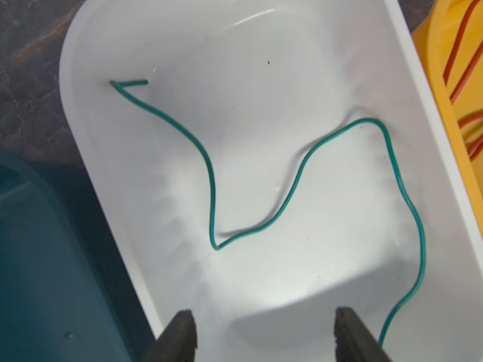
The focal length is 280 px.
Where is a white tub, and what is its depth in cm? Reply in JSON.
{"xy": [258, 25], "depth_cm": 18.8}
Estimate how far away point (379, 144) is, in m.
0.179
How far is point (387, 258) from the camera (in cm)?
19.8
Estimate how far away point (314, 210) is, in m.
0.198
